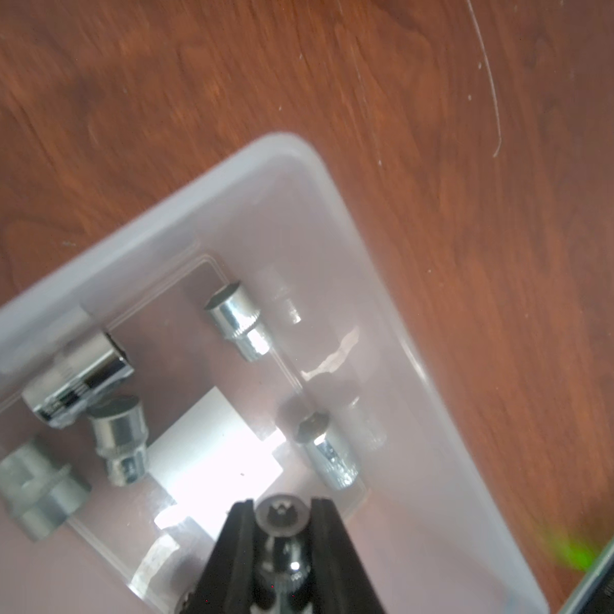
- the small metal socket at 235,314 estimated length: 27 mm.
- the small metal socket at 235,314 z-depth: 121 mm.
- the small metal socket at 235,314 width (real): 16 mm.
